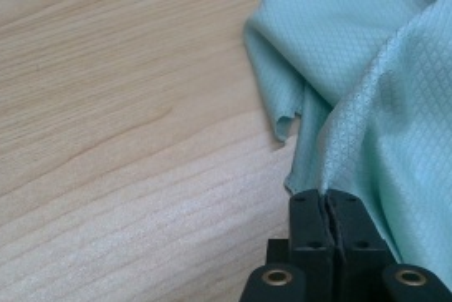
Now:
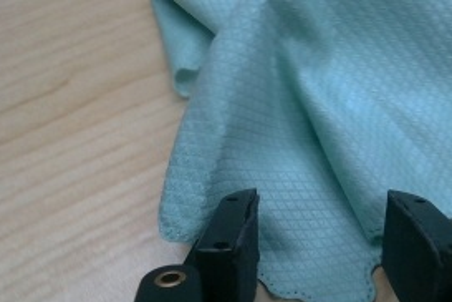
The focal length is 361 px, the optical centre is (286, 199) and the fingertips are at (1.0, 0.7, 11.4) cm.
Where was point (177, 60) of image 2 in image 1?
[279, 107]
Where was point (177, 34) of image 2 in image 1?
[274, 76]
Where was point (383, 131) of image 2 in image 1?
[440, 204]
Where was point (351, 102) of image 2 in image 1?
[418, 172]
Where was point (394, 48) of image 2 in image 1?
out of view
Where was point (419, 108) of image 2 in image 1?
out of view
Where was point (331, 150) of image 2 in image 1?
[395, 217]
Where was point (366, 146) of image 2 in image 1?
[427, 217]
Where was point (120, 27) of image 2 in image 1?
[213, 56]
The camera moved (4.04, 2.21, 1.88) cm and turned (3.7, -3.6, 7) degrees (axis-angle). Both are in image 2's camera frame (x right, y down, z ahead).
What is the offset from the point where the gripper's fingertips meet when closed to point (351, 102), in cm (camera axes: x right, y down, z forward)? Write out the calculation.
Same point in image 1: (418, 172)
Lens distortion: small
With the camera's turn undone = (418, 172) rotated by (-3.7, 3.6, -7) degrees = (441, 177)
Shift in x = 441 - 351 = 90 px
Pixels from centre = 441 - 286 = 155 px
Depth = (focal length * move right - pixels from centre * move ahead) / shift = (361 * 4.04 - 155 * 1.88) / 90 = (1458.44 - 291.4) / 90 = 1167.04 / 90 = 13.0 cm
Right of the camera = (x - centre x) * depth / focal length = (351 - 286) * 13.0 / 361 = 2.3 cm
Down from the camera = (y - centre y) * depth / focal length = (102 - 199) * 13.0 / 361 = -3.5 cm
From the fingertips = (right, down, depth) - fingertips = (2.3, -3.5, 13.0) - (1.0, 0.7, 11.4) = (1.3, -4.2, 1.6) cm
Between the fingers? no
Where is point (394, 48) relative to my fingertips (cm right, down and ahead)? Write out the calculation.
Same point in image 1: out of view, so can't triangulate
Depth: about 12.2 cm
Right of the camera = (x - centre x) * depth / focal length = (394 - 286) * 12.2 / 361 = 3.6 cm
Down from the camera = (y - centre y) * depth / focal length = (48 - 199) * 12.2 / 361 = -5.1 cm
From the fingertips = (right, down, depth) - fingertips = (3.6, -5.1, 12.2) - (1.0, 0.7, 11.4) = (2.6, -5.8, 0.8) cm
Between the fingers? no
